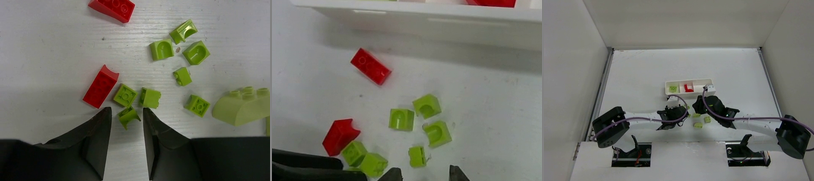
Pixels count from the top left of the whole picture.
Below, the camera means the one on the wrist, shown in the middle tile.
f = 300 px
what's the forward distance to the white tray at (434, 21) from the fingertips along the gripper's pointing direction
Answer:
104 millimetres.
